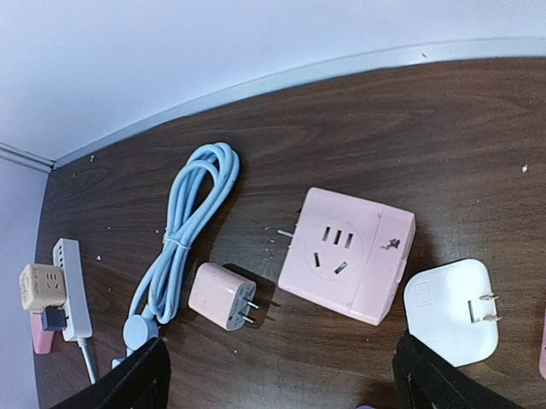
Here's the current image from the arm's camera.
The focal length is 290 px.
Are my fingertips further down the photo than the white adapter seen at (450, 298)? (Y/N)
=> Y
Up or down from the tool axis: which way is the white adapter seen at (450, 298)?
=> down
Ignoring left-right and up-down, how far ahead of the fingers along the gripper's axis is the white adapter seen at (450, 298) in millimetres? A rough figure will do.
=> 47
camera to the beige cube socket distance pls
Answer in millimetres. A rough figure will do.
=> 295
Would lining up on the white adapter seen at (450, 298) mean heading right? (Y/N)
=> Y
